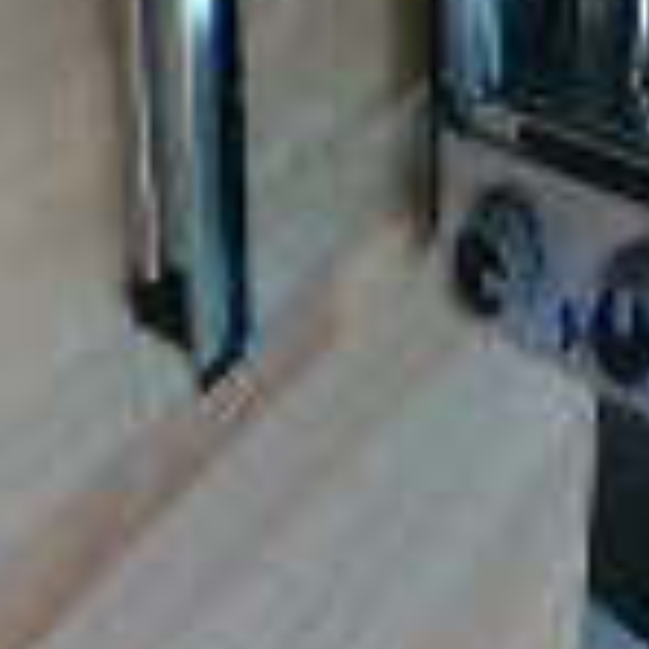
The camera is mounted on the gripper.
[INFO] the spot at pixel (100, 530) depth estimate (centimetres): 39.6
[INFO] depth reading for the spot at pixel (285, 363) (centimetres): 47.0
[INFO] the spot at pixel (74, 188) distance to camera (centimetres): 35.1
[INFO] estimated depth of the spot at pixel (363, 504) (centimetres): 55.3
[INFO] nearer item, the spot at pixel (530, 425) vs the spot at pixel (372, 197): spot at pixel (372, 197)
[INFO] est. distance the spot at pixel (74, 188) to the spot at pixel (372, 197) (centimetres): 17.5
